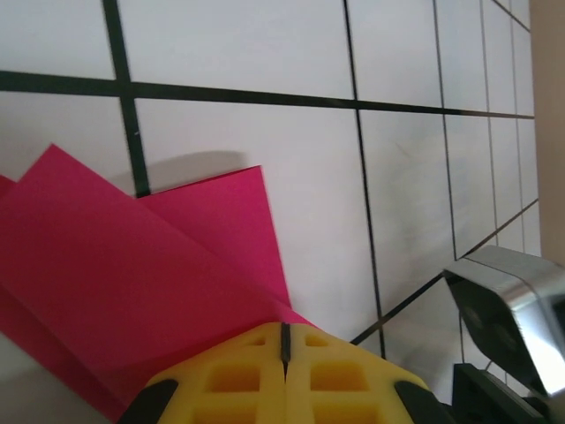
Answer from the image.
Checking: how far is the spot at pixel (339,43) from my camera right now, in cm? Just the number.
14.4
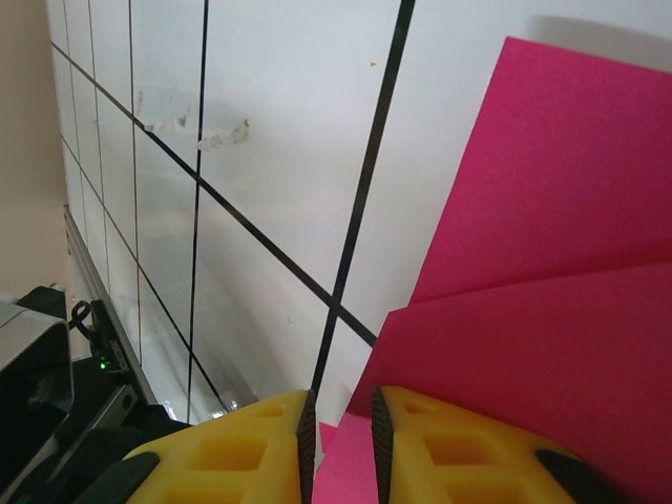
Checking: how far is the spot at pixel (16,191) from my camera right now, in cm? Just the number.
53.2
